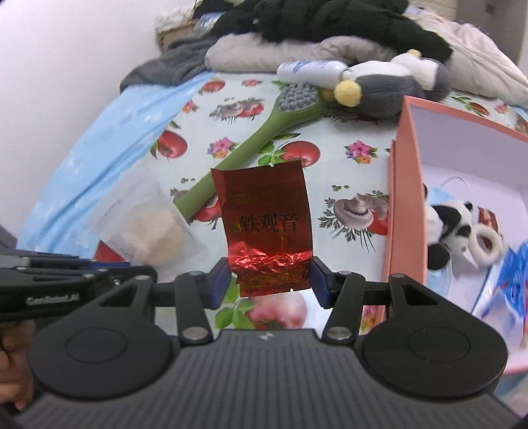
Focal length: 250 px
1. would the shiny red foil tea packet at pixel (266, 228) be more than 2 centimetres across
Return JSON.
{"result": true}
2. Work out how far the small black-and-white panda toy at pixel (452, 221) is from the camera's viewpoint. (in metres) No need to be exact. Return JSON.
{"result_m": 0.22}
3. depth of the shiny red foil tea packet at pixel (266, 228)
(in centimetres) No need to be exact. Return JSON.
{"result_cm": 13}
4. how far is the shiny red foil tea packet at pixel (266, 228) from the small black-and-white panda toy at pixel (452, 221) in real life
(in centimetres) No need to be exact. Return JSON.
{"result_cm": 23}
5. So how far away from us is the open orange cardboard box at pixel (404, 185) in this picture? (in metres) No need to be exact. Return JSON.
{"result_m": 0.25}
